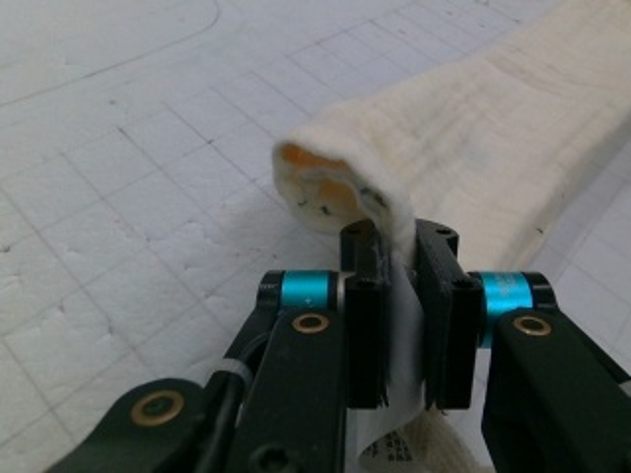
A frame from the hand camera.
1. Can you tell me whether pixel [152, 345] or the cream cloth near [515, 127] is closer to the camera?
Pixel [152, 345]
2. How far does pixel [83, 227] lie from the point of view of this shot?
Around 13.0 centimeters
3. Work out whether pixel [417, 434] or pixel [133, 176] is the more distant one.
Pixel [133, 176]
4. Report the depth value at pixel [590, 81].
Around 19.2 centimeters
